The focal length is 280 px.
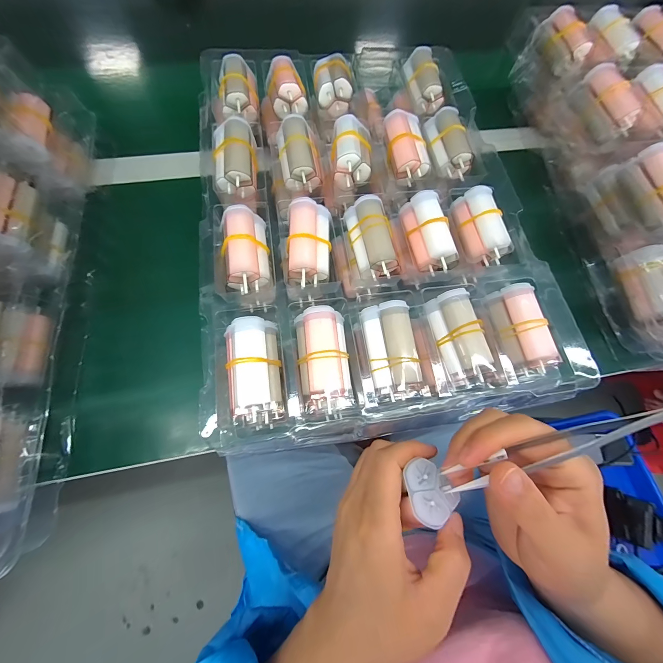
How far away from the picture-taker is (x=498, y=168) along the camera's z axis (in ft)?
0.875

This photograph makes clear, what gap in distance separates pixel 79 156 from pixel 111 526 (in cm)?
80.4

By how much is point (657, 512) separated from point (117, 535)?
43.48 inches

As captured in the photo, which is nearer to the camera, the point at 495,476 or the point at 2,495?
the point at 495,476

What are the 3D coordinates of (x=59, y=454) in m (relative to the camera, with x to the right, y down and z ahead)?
(-0.207, 0.094, 0.215)

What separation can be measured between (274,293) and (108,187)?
23.3 centimetres

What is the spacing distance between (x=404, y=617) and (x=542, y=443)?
0.394 feet

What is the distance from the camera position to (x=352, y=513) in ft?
0.581

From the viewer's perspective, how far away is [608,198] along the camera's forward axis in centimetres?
26.8

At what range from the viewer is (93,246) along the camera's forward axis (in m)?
0.275

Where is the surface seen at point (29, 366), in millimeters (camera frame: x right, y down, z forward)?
(-233, 27, 217)

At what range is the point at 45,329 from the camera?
0.235m

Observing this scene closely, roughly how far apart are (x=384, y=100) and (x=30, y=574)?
112.2cm

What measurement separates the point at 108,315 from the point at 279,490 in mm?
270

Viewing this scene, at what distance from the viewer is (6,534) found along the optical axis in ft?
0.598

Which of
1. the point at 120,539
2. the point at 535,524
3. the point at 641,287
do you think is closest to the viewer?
the point at 535,524

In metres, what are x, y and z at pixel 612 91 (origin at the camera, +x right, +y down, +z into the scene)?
(0.255, -0.218, 0.256)

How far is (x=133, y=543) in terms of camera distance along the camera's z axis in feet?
2.263

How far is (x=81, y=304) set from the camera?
0.259 metres

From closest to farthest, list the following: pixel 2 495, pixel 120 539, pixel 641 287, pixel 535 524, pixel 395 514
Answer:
pixel 535 524 → pixel 395 514 → pixel 2 495 → pixel 641 287 → pixel 120 539

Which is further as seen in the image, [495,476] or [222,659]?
[222,659]

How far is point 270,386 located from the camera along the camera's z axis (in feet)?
0.634

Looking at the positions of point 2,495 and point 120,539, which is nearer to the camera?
point 2,495
